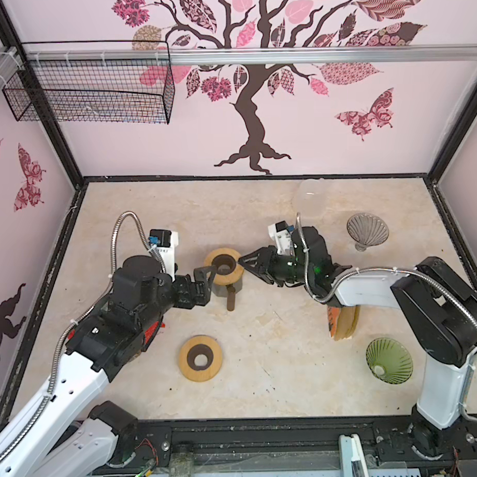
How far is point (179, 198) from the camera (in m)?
1.176
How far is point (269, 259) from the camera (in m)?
0.821
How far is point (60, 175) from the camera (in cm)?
117.3
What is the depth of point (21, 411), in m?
0.454
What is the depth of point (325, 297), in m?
0.727
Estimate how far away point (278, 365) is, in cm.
86.2
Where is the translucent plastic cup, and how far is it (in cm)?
(312, 196), 115.3 cm
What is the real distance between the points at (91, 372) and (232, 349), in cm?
44.1
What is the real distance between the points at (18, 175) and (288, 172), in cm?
78.7
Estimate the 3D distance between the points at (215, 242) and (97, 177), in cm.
49.2
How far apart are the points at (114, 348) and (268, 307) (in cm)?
50.0
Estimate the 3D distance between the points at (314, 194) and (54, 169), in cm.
79.0
